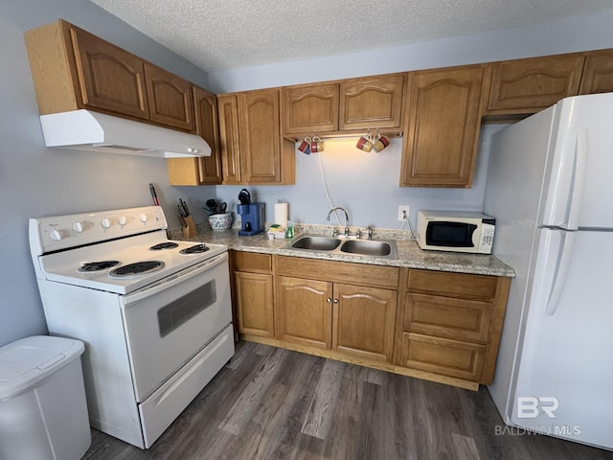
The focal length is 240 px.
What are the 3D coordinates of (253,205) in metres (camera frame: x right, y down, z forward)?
(-0.51, -0.24, 2.36)

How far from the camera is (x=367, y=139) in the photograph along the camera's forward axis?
193cm

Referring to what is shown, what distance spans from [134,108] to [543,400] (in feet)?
9.59

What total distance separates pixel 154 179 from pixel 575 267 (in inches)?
110

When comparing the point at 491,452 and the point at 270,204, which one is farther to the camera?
the point at 270,204

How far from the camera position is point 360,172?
2221 millimetres

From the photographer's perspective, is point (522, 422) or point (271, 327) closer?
point (522, 422)

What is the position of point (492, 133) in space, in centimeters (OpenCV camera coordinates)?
(142, -74, 187)

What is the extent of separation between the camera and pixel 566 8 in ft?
4.99

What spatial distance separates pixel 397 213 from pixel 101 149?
7.30 feet

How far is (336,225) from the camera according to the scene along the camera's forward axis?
2363 millimetres

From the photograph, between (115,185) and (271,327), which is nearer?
(115,185)

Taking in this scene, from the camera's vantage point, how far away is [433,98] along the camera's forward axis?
1.69m

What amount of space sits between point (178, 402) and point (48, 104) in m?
1.83

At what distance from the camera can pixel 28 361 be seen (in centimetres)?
112

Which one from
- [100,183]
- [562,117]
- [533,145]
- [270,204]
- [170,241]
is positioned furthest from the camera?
[270,204]

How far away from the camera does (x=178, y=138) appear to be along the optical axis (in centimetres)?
168

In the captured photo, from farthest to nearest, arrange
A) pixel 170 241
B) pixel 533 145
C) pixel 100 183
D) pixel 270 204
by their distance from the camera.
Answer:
pixel 270 204 > pixel 170 241 > pixel 100 183 > pixel 533 145

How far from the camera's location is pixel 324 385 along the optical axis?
1.77 metres

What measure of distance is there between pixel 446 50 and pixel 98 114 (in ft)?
7.77

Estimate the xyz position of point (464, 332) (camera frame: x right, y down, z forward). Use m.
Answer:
(1.04, 0.68, 1.62)

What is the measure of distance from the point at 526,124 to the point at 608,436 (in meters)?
1.74

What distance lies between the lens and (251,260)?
6.64ft
